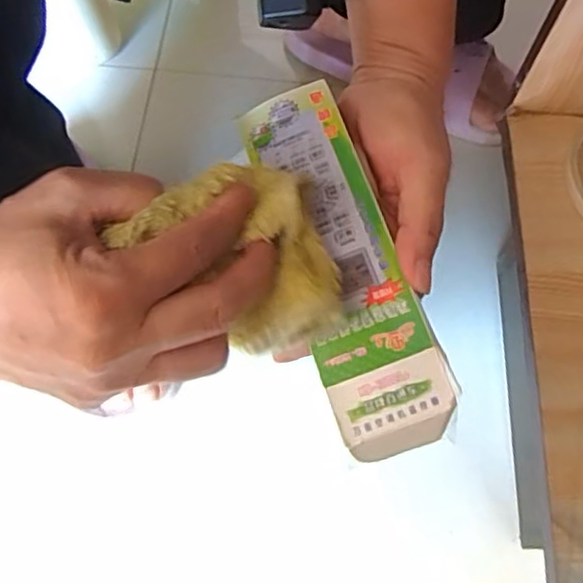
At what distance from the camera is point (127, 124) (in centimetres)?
63.9

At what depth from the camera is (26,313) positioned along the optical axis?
0.721 feet

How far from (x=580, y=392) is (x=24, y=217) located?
10.40 inches

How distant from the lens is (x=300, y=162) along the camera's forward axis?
0.293 m

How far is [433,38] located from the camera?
29.0cm

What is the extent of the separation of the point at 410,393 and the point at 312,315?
0.162 feet

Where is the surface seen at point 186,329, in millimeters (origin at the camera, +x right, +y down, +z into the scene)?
(-37, 13, 235)

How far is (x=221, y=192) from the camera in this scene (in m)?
0.258

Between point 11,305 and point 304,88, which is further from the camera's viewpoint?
point 304,88

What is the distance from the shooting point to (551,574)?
0.305m

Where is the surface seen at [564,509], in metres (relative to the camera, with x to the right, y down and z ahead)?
(0.125, 0.099, 0.307)

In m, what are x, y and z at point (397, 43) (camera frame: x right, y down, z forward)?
(0.050, -0.116, 0.291)

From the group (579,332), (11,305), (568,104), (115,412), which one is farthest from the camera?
(115,412)

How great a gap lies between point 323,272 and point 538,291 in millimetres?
140

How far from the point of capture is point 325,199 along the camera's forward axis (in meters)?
0.286

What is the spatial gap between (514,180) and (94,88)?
403 millimetres

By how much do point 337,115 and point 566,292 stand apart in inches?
6.08

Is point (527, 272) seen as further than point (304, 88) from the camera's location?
Yes

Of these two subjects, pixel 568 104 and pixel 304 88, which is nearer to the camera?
pixel 304 88

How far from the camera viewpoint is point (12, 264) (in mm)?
222

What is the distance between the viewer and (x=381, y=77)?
0.296 metres

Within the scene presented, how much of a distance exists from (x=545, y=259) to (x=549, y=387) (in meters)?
0.068

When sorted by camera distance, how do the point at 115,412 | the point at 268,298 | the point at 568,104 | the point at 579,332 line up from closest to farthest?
the point at 268,298, the point at 579,332, the point at 568,104, the point at 115,412
